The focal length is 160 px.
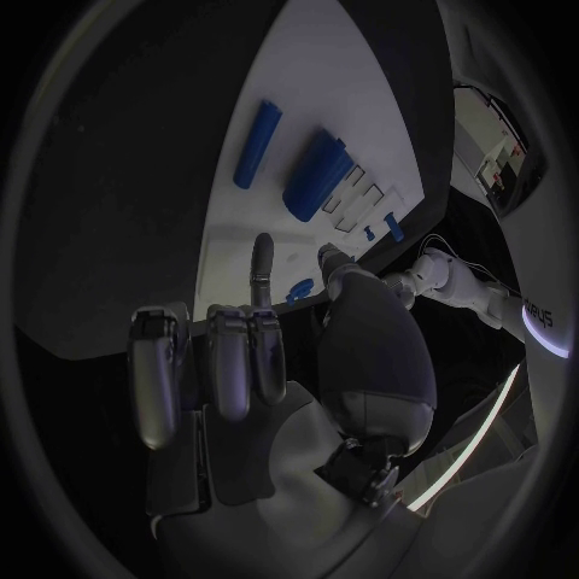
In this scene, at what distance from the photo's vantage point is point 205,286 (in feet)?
0.60

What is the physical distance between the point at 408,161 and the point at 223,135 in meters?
0.23

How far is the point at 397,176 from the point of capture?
178 millimetres

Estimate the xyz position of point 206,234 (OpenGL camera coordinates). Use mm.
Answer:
(-75, 42, -141)

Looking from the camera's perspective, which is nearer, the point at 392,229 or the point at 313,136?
the point at 313,136

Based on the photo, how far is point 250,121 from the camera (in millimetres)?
81

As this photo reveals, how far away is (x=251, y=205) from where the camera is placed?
0.462 feet

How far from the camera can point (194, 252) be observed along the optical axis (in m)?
0.16

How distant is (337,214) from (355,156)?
59 mm

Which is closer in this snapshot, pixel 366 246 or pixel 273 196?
pixel 273 196

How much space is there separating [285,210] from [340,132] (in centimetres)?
8.3

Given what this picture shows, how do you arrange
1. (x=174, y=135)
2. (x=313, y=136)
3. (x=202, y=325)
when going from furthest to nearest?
(x=202, y=325) → (x=313, y=136) → (x=174, y=135)

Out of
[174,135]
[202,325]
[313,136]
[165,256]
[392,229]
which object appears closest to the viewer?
[174,135]

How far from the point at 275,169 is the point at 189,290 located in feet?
0.58

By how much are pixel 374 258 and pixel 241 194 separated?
0.48 m

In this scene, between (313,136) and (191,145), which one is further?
(313,136)

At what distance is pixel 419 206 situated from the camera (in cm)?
29.1

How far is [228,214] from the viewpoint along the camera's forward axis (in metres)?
0.14

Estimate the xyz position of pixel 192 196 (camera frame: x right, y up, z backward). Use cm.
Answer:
(-7.4, 5.9, -10.9)

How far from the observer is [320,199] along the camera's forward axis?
12.2cm

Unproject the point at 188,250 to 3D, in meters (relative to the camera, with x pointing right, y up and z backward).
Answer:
(-0.103, 0.033, -0.152)

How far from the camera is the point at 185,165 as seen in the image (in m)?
0.09

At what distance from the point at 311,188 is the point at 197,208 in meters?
0.10
